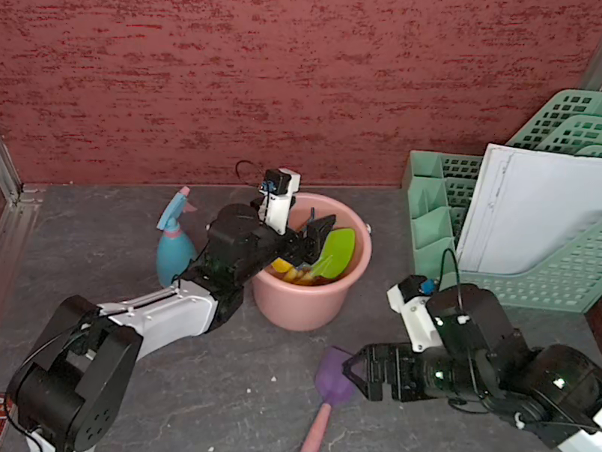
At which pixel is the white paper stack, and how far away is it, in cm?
(518, 207), 92.5 cm
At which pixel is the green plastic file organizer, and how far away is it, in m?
(552, 220), 0.933 m
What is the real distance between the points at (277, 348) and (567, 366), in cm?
55.0
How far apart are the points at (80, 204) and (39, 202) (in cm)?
10.5
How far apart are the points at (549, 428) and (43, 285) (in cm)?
89.0
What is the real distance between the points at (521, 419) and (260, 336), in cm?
55.3
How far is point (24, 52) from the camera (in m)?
1.005
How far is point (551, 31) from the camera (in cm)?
97.5
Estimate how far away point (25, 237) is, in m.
1.174
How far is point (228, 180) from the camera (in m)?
1.264
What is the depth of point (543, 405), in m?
0.480
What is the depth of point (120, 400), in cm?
54.9
